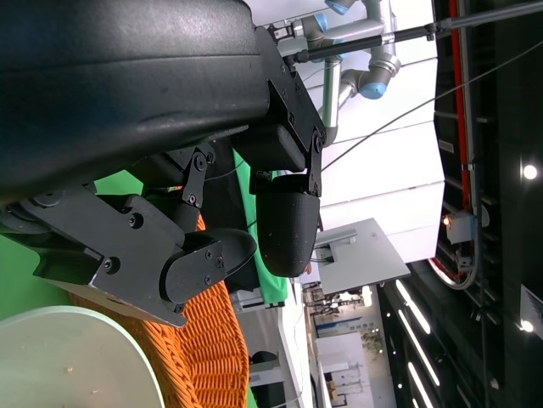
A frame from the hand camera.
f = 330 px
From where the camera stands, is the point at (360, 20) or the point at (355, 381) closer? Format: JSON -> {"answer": "point at (360, 20)"}
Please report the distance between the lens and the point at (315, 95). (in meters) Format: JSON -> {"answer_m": 1.84}
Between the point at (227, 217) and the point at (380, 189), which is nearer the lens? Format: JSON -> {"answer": "point at (227, 217)"}
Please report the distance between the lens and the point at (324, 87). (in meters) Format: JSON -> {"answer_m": 1.41}
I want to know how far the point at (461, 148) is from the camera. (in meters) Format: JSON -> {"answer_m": 3.76}
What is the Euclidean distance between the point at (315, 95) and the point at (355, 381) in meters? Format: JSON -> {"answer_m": 4.48}
